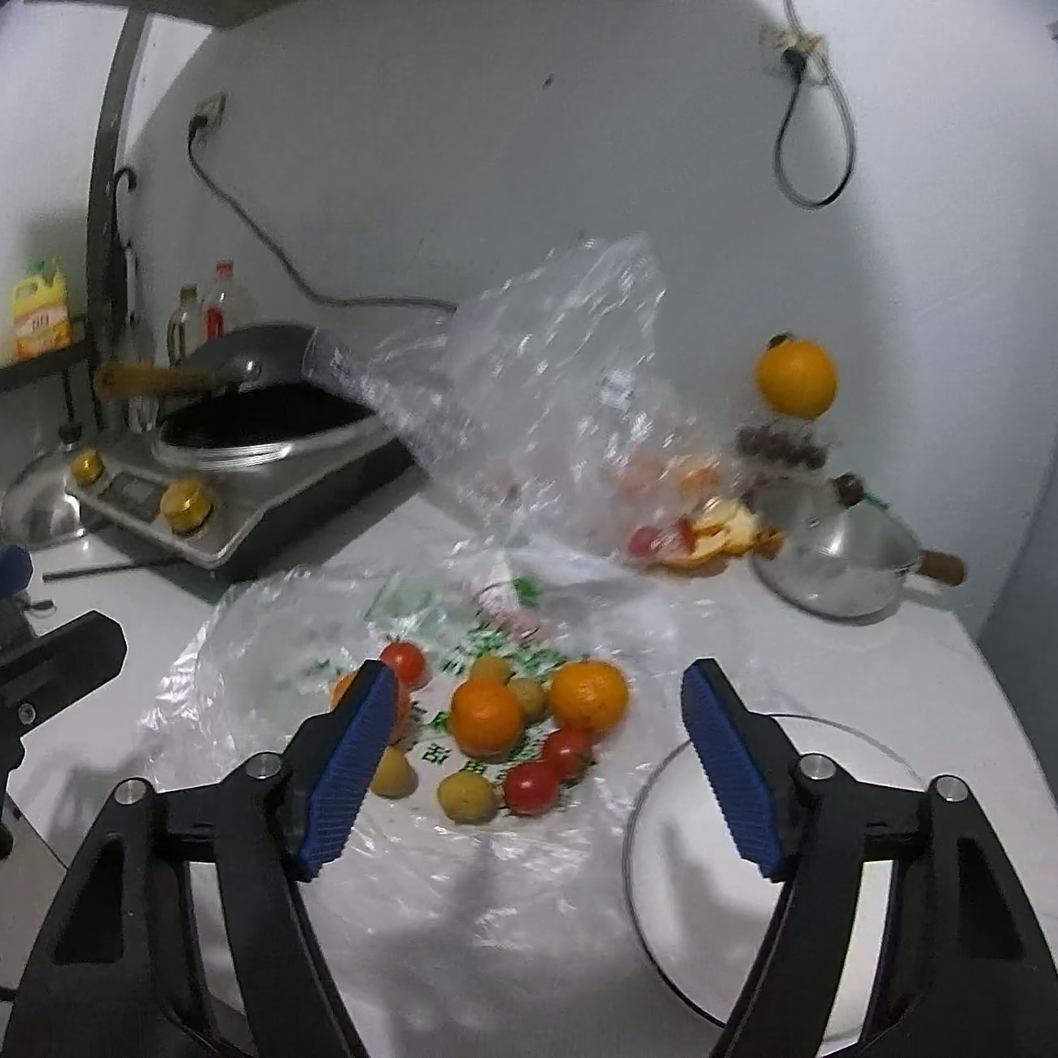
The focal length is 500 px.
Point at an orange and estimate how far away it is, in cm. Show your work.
Position in the image: (588, 692)
Edges: (550, 686), (626, 704)
Size in pixels = sqrt((626 - 550)**2 + (704 - 686)**2) = 78 px
True size ~ 4.1 cm
Depth = focal length * true size / size in pixels = 500 * 4.1 / 78 = 26.3 cm
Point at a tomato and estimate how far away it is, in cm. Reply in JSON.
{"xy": [530, 788], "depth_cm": 21.0}
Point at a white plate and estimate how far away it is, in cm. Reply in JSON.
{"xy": [701, 905], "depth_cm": 16.5}
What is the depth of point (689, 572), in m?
0.426
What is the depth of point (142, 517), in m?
0.312
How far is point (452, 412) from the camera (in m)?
0.457
